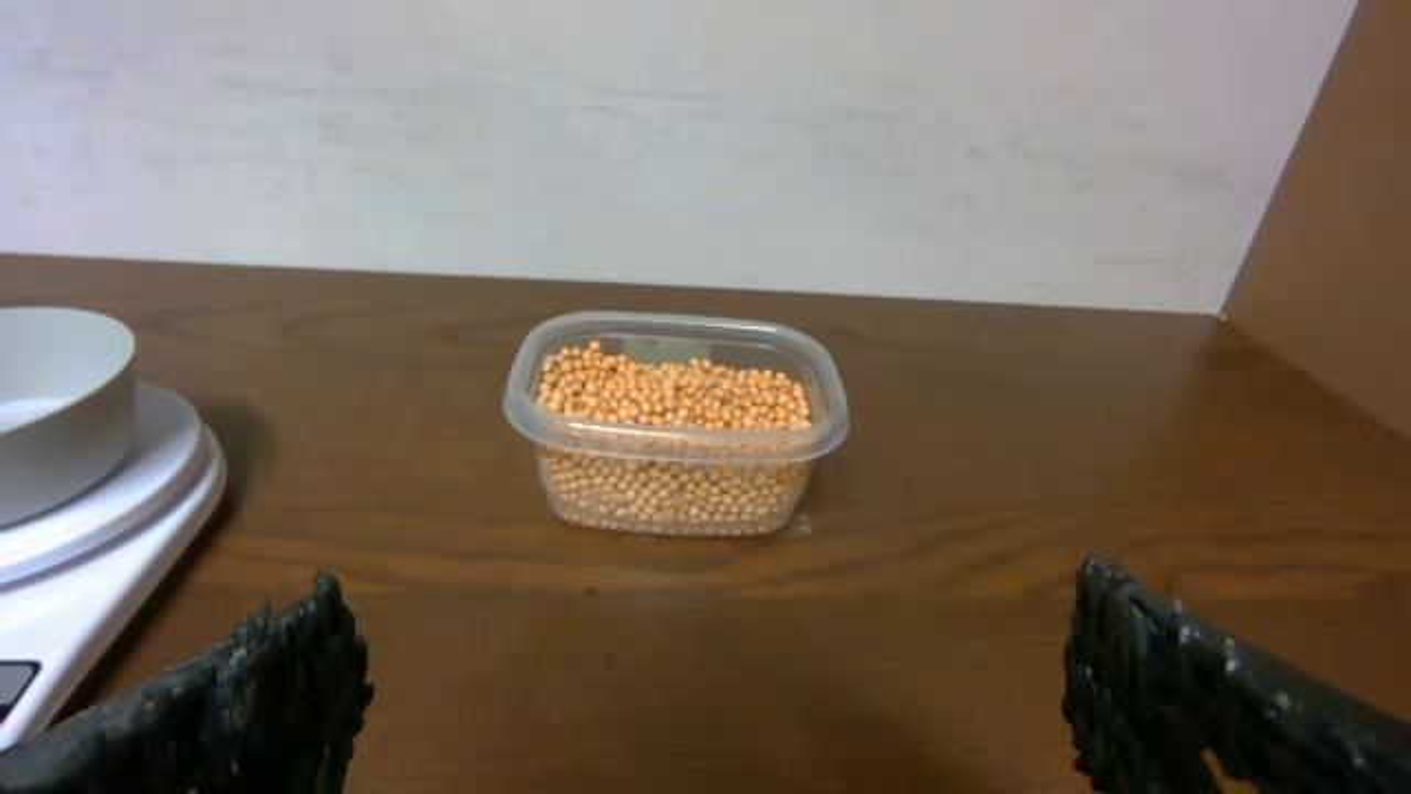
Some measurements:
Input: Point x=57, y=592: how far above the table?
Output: 2.0 cm
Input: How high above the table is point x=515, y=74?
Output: 16.4 cm
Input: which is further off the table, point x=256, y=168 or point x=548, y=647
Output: point x=256, y=168
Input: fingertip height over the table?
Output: 16.5 cm
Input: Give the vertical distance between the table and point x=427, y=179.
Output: 8.2 cm
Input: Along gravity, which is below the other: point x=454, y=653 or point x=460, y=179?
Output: point x=454, y=653
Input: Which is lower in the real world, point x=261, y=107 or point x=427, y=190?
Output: point x=427, y=190
